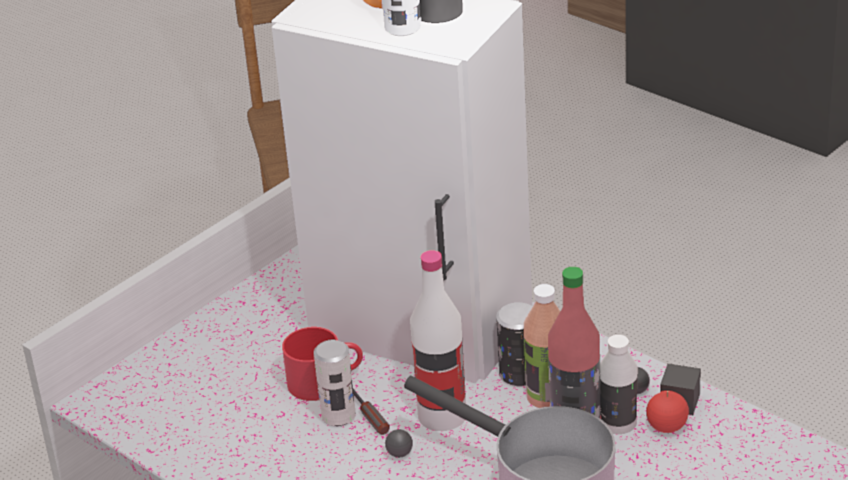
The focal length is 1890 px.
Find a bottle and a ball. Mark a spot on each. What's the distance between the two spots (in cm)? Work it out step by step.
Bottle: pixel (618, 387), depth ≈ 280.1 cm
Ball: pixel (398, 443), depth ≈ 281.3 cm
Difference in the image plane ≈ 33.7 cm
Depth difference = 281.3 - 280.1 = 1.2 cm
Distance = √(difference in the image plane² + depth difference²) = √(33.7² + 1.2²) = 33.7 cm
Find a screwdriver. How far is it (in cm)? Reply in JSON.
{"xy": [373, 415], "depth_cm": 289.3}
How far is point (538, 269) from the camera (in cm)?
458.6
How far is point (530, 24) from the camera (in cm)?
559.9
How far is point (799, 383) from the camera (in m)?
4.176
